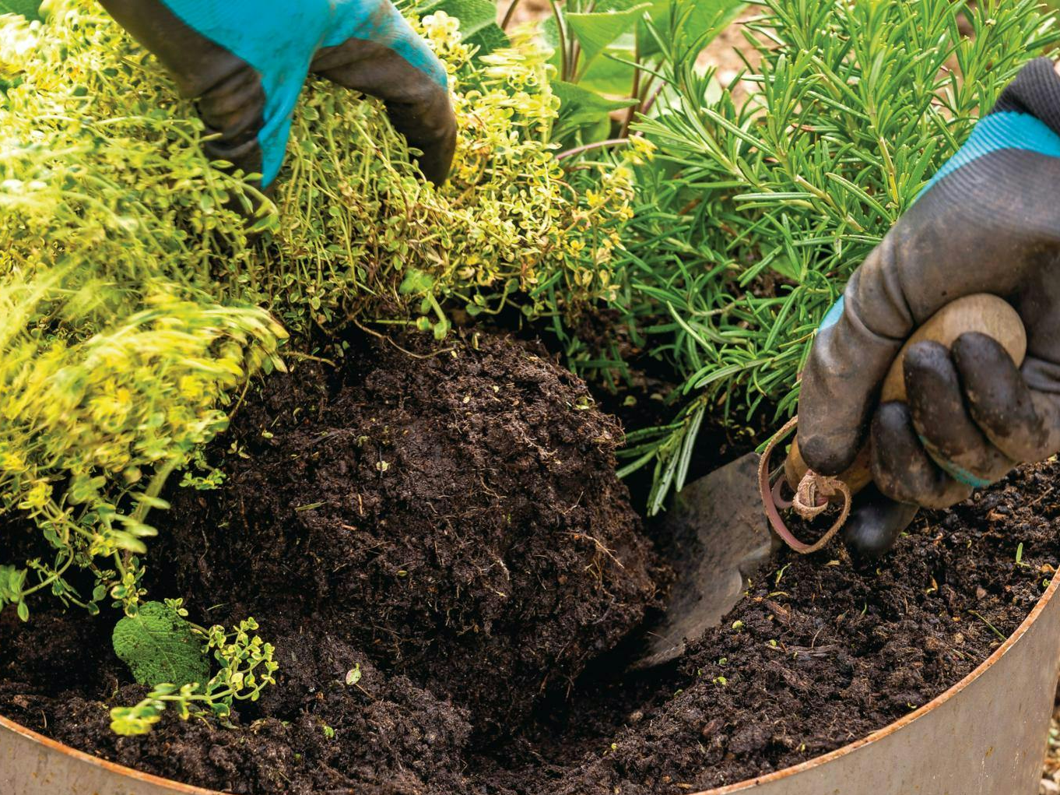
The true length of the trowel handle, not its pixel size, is 10 cm.
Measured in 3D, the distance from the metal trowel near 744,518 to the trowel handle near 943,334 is 21 cm.
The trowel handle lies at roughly 63 cm from the camera.
